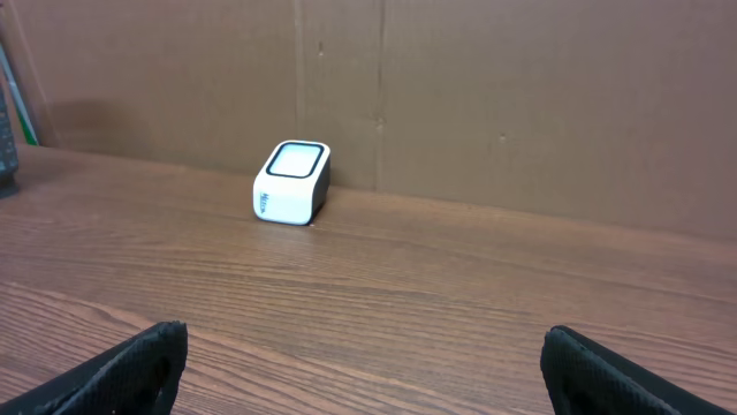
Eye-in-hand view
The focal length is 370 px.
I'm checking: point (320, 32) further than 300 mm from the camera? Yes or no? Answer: Yes
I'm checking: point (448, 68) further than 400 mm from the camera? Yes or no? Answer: Yes
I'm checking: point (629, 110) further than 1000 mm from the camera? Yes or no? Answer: No
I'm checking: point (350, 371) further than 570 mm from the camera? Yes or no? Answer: No
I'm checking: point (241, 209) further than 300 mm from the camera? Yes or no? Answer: Yes
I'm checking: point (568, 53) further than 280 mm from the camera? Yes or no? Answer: Yes
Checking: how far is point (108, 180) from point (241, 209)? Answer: 290 mm
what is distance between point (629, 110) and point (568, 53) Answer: 113 mm
